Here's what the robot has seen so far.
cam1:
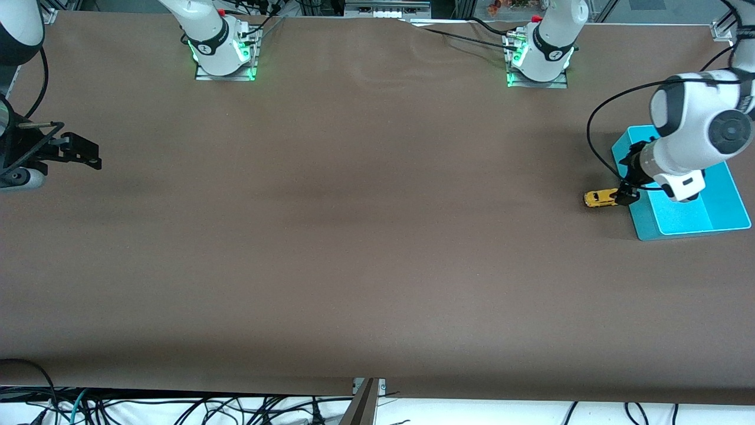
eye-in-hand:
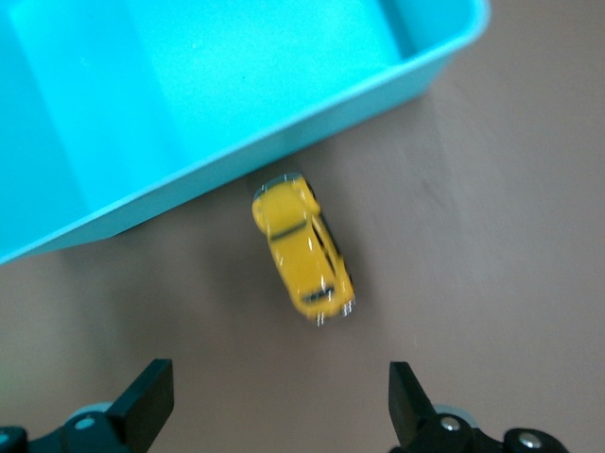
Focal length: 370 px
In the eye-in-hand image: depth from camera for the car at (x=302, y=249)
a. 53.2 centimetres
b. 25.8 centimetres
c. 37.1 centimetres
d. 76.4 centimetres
b
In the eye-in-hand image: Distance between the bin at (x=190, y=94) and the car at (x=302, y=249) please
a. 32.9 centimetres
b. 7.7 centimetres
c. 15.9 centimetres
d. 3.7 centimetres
c
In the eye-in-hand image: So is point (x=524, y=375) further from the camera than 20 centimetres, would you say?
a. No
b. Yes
b
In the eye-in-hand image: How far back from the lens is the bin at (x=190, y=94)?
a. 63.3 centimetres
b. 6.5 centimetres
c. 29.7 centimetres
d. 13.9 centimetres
c
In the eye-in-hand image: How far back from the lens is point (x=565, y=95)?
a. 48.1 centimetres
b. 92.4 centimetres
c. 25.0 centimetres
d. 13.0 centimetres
c
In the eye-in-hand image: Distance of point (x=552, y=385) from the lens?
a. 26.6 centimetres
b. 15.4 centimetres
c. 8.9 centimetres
a
